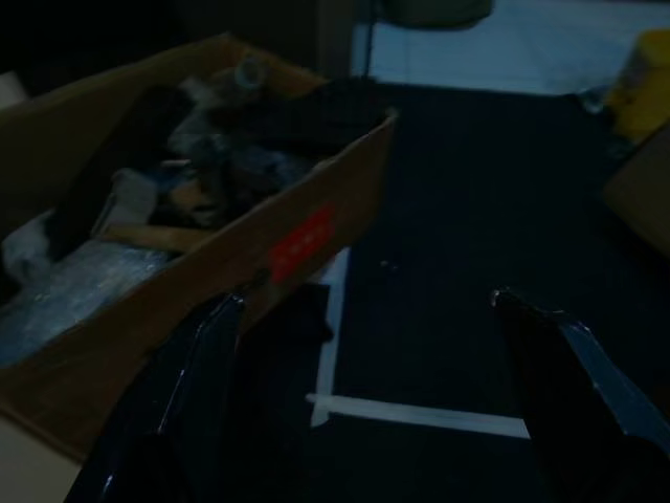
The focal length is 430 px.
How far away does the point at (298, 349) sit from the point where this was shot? roughly 914 mm
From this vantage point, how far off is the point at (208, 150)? roughly 412 mm
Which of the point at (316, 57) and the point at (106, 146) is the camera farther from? the point at (316, 57)
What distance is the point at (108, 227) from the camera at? roughly 443 mm
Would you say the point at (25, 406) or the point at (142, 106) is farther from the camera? the point at (142, 106)
